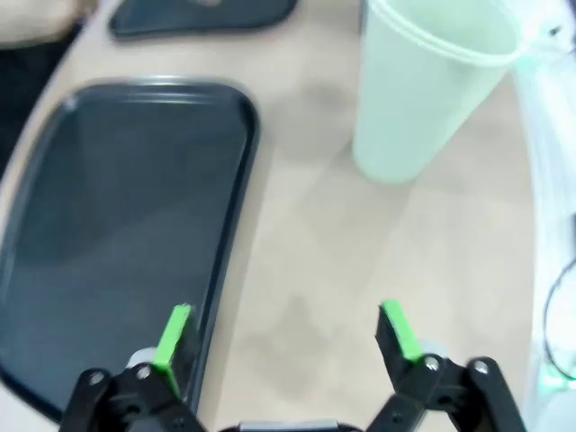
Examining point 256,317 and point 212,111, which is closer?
point 256,317

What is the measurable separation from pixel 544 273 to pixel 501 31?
226 millimetres

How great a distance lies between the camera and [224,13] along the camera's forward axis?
337 mm

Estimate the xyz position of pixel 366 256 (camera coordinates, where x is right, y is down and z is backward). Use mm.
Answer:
(63, 27, -252)

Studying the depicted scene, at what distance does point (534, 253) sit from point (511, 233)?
3.3cm

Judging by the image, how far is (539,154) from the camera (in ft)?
0.896

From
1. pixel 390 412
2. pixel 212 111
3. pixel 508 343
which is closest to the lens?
pixel 390 412

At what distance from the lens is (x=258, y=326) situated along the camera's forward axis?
0.788ft

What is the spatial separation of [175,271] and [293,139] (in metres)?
0.153

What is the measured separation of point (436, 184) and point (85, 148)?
34.9cm

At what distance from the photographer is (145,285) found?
0.819 ft

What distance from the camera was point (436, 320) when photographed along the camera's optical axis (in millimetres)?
234

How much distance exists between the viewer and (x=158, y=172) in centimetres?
27.9

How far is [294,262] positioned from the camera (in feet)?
0.832

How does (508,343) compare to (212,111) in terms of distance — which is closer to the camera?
(508,343)

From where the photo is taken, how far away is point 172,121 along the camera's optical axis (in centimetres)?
29.4

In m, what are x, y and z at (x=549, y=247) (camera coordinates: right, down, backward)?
(0.257, 0.025, -0.244)
